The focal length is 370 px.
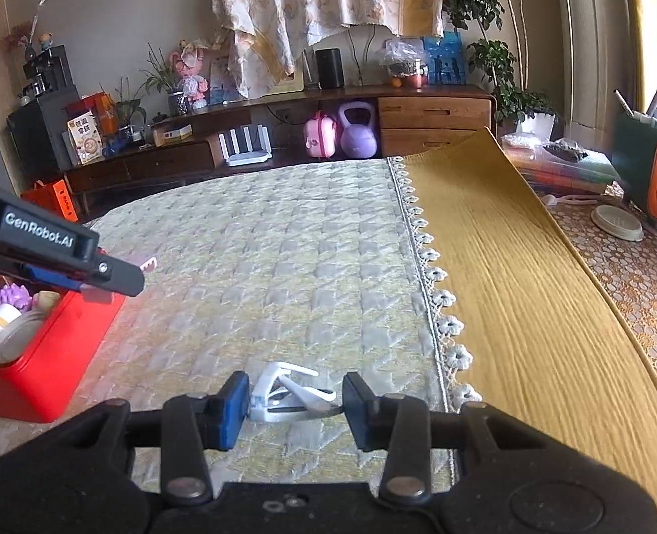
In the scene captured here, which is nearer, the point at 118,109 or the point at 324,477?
the point at 324,477

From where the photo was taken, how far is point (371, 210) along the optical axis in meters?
0.468

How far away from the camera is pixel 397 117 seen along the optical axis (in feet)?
5.006

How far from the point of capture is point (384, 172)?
1.913 feet

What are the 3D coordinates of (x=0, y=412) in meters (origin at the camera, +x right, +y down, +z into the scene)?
(-0.288, 0.124, 0.215)

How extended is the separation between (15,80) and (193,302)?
310.9 cm

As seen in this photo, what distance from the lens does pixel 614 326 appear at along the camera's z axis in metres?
0.252

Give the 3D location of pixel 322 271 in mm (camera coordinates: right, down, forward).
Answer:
(-6, 4, 365)

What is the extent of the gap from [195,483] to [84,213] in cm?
264.5

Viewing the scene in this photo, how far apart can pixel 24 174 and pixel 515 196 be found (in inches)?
121.62

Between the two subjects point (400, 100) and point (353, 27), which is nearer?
point (400, 100)

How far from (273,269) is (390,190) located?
0.755ft

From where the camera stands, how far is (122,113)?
6.610ft

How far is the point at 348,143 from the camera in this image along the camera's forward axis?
1653 millimetres

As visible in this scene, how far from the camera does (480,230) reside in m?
0.403

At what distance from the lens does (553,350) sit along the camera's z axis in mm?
244

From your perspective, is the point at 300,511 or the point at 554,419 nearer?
the point at 300,511

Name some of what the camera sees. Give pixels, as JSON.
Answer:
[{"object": "white sunglasses", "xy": [290, 397]}]
